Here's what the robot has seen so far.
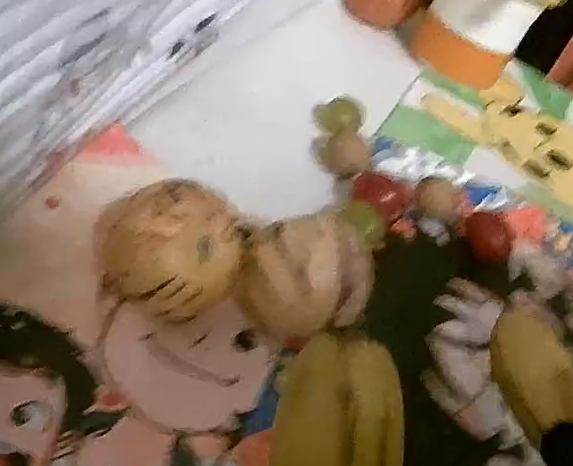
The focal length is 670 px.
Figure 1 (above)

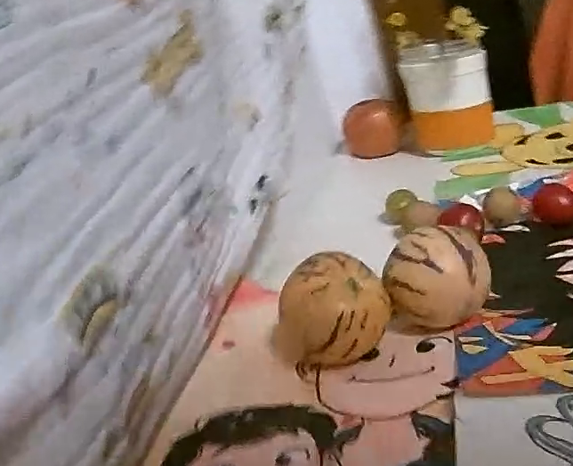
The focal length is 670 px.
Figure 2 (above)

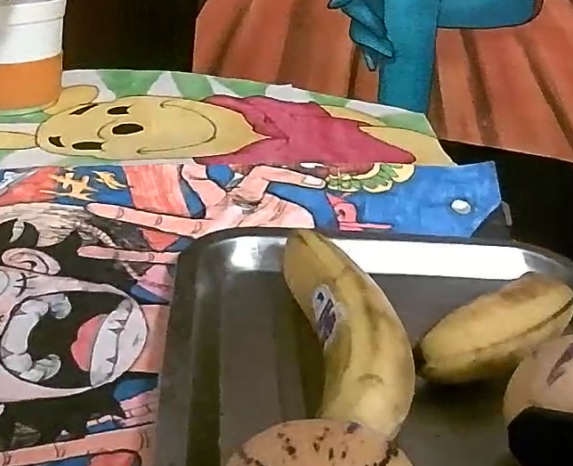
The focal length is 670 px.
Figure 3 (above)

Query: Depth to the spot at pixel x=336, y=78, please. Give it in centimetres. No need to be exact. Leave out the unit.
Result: 82
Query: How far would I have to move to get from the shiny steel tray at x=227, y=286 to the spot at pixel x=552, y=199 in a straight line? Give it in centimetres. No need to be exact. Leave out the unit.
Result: 71
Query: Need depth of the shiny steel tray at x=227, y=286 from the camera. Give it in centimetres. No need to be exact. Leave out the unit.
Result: 30
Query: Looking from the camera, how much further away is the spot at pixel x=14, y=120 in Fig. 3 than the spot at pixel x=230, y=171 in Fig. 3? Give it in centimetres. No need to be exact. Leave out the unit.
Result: 11
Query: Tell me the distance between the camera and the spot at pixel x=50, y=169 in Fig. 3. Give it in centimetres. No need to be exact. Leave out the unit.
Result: 37
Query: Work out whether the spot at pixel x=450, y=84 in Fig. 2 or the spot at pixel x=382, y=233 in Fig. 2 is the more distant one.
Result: spot at pixel x=450, y=84 in Fig. 2
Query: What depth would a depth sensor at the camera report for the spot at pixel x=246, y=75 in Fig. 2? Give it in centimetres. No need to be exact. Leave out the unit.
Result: 42
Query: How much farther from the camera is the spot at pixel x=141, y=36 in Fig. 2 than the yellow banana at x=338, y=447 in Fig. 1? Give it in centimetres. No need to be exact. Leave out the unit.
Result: 15
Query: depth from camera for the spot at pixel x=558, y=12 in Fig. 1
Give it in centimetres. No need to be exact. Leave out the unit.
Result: 74
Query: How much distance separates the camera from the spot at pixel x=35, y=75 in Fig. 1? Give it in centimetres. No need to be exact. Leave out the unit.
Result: 19
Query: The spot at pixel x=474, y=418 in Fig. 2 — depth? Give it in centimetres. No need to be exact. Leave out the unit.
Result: 24
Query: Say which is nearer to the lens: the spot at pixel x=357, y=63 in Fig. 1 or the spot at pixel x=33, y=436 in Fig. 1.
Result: spot at pixel x=33, y=436 in Fig. 1
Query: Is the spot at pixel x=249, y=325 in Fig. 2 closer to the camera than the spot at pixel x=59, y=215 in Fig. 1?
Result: No
